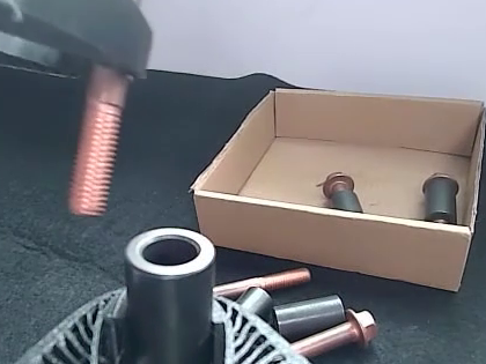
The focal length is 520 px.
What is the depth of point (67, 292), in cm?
32.7
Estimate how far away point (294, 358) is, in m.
0.107
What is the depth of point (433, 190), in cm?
33.2
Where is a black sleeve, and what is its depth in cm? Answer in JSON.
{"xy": [169, 290], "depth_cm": 11.2}
